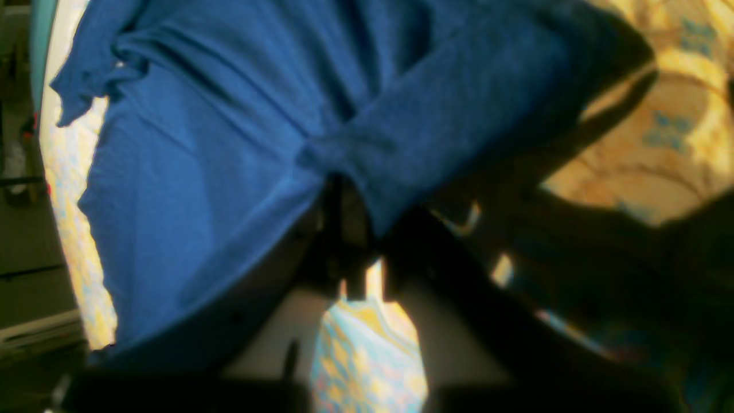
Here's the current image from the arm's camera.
[request] So how far away from us is the surface at (384, 384) in this picture in centimeters? Return JSON.
[reply] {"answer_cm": 18.4}
[request] So how far away from us is the surface at (721, 299) in this picture in centimeters? Return JSON.
[reply] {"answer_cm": 9.5}
[request] So how far away from us is the surface at (512, 246) in this picture in centimeters? Return JSON.
[reply] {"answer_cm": 11.7}
[request] So how far away from us is the surface at (585, 128) in this picture in centimeters? Return JSON.
[reply] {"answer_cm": 10.0}
